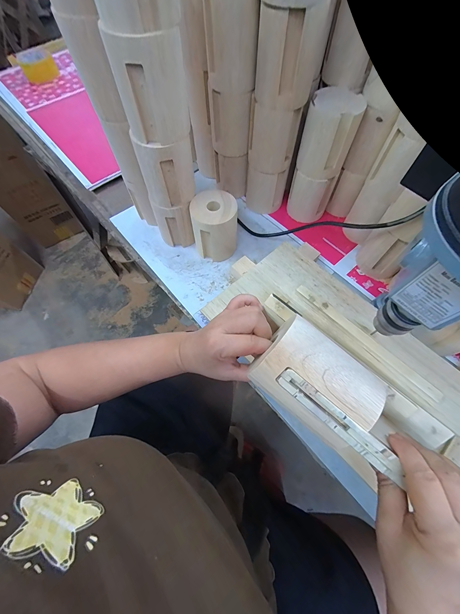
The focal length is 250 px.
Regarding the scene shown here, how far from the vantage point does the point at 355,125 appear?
1.223 ft

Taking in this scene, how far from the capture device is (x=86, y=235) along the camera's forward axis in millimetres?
1462

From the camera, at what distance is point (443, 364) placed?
1.185ft

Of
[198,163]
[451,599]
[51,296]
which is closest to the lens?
[451,599]

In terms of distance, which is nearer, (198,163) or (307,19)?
(307,19)

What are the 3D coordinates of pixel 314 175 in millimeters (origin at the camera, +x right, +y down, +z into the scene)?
(149, -230, 437)

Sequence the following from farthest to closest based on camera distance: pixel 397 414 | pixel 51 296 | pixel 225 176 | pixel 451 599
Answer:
pixel 51 296 > pixel 225 176 > pixel 397 414 > pixel 451 599

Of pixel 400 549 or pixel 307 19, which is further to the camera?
pixel 307 19

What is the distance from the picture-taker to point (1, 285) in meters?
1.15

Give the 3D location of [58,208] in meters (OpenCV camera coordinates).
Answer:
(-0.878, -0.502, 1.273)

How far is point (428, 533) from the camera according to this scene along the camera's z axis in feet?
0.55

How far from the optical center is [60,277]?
1304 millimetres

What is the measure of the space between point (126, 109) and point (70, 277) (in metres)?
1.21

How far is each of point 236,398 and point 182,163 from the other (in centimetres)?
83.7

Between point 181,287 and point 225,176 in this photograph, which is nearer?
point 181,287

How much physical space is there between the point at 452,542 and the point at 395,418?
114mm

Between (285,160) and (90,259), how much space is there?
49.20 inches

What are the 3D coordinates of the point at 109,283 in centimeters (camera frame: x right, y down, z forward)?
(-62.5, -12.3, 128.9)

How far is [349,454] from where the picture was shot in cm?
32.2

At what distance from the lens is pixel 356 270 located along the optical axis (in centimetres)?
47.8

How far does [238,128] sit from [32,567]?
552 millimetres

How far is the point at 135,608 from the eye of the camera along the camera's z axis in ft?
0.43

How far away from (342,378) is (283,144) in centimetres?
38.4
